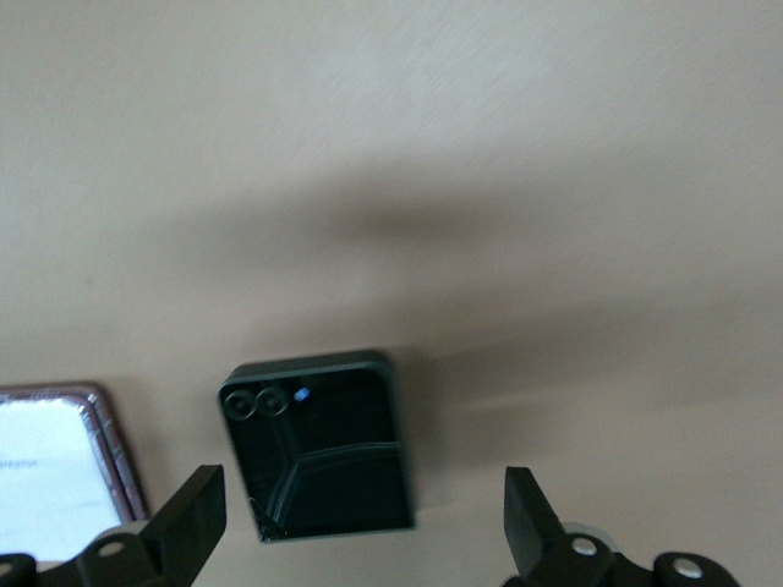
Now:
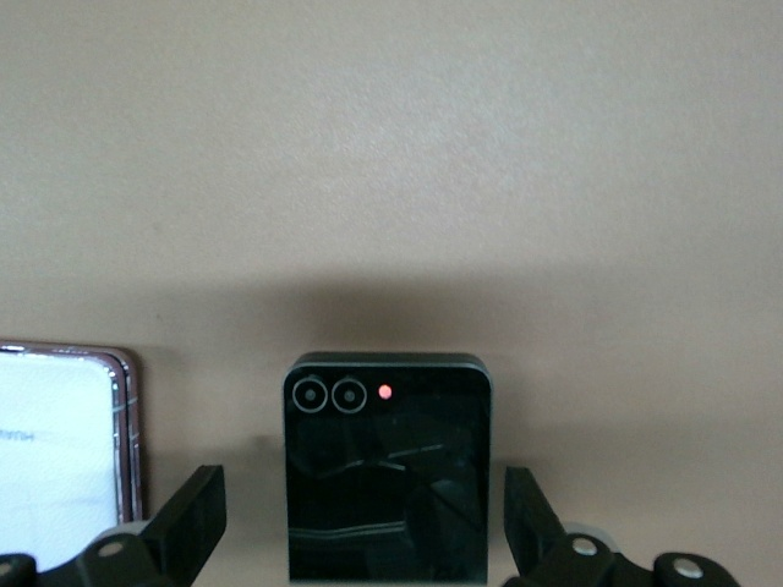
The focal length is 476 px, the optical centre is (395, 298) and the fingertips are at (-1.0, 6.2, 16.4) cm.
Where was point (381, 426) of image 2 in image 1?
[303, 421]
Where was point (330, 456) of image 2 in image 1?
[269, 449]
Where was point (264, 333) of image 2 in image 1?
[201, 353]
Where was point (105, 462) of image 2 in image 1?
[96, 474]
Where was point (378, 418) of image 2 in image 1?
[300, 416]
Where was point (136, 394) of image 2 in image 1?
[109, 417]
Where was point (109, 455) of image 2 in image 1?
[98, 468]
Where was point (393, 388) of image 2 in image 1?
[306, 391]
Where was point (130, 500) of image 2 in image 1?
[127, 500]
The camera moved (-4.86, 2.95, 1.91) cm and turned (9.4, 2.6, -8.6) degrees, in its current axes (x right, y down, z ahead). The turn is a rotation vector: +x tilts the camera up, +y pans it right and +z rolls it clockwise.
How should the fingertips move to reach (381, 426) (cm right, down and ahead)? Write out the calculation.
Match in image 1: (303, 421)
Lens distortion: small
Without the rotation = (303, 421) rotated by (-9.4, -2.6, 8.6) degrees = (250, 492)
Parallax in x = 250 - 381 = -131 px
Pixels from centre = 250 - 395 = -145 px
Depth = (focal length × move right - pixels from centre × move ahead) / parallax = (476 × (-4.86) - (-145) × 1.91) / (-131) = (-2313.36 - (-276.95)) / (-131) = -2036.41 / (-131) = 15.5 cm
Right of the camera = (x - centre x) × depth / focal length = (381 - 395) × 15.5 / 476 = -0.5 cm
Down from the camera = (y - centre y) × depth / focal length = (426 - 298) × 15.5 / 476 = 4.2 cm
From the fingertips = (right, down, depth) - fingertips = (-0.5, 4.2, 15.5) - (-1.0, 6.2, 16.4) = (0.5, -2.0, -0.9) cm
Between the fingers? no
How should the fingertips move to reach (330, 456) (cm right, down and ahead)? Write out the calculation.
Match in image 1: (269, 449)
Lens distortion: small
Without the rotation = (269, 449) rotated by (-9.4, -2.6, 8.6) degrees = (207, 519)
Parallax in x = 207 - 330 = -123 px
Pixels from centre = 207 - 395 = -188 px
Depth = (focal length × move right - pixels from centre × move ahead) / parallax = (476 × (-4.86) - (-188) × 1.91) / (-123) = (-2313.36 - (-359.08)) / (-123) = -1954.28 / (-123) = 15.9 cm
Right of the camera = (x - centre x) × depth / focal length = (330 - 395) × 15.9 / 476 = -2.2 cm
Down from the camera = (y - centre y) × depth / focal length = (456 - 298) × 15.9 / 476 = 5.3 cm
From the fingertips = (right, down, depth) - fingertips = (-2.2, 5.3, 15.9) - (-1.0, 6.2, 16.4) = (-1.2, -0.9, -0.5) cm
Between the fingers? yes
